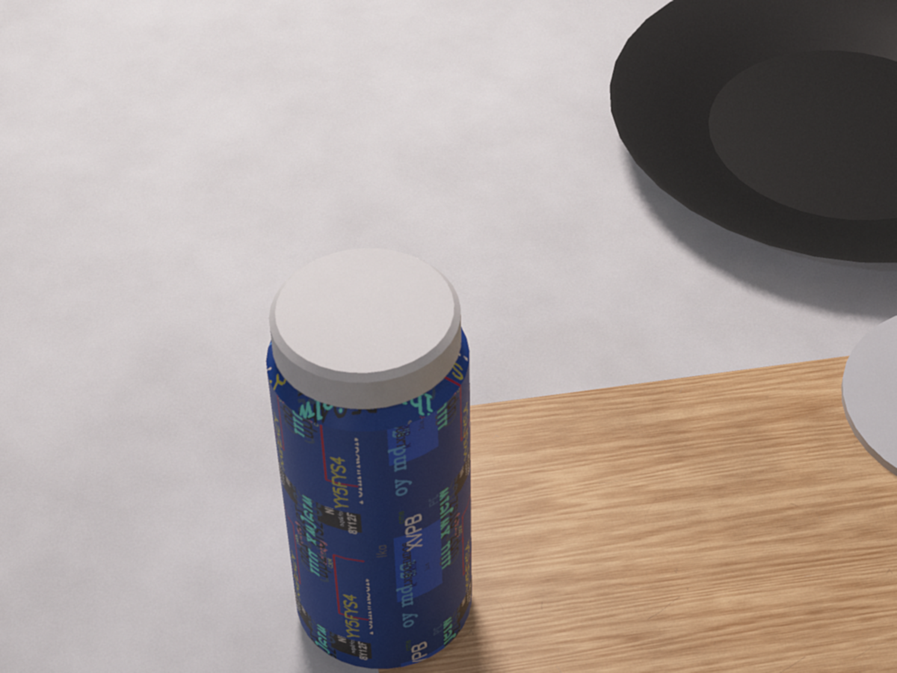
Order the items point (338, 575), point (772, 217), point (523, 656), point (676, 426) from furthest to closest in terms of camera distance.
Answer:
point (772, 217), point (676, 426), point (523, 656), point (338, 575)

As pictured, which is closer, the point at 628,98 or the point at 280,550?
the point at 280,550

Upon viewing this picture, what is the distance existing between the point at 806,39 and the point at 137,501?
0.40 m

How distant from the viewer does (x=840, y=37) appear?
85.0 cm

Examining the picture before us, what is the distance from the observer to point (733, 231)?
731 mm

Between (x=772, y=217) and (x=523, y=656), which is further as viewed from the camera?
(x=772, y=217)

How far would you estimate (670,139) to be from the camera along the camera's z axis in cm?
78.8

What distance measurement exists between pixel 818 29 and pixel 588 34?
110 millimetres

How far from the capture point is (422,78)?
84.2 centimetres

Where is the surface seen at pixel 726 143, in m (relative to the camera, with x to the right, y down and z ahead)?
(0.125, -0.087, 0.798)

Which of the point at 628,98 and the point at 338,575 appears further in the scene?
the point at 628,98

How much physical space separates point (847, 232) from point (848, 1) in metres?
0.16

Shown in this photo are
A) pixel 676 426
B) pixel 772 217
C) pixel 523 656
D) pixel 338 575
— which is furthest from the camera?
pixel 772 217

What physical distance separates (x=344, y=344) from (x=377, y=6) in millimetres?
410

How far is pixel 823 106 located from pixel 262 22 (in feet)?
0.91

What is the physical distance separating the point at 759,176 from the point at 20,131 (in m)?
0.34

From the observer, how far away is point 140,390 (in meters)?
0.70

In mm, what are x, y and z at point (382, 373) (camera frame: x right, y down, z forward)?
(-19, 10, 503)

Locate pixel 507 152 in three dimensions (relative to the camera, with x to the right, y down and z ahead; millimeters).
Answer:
(27, -83, 803)

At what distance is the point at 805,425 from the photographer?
2.235 ft

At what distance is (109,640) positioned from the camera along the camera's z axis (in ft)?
2.02

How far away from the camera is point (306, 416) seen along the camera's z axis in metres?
0.52

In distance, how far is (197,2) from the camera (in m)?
0.89
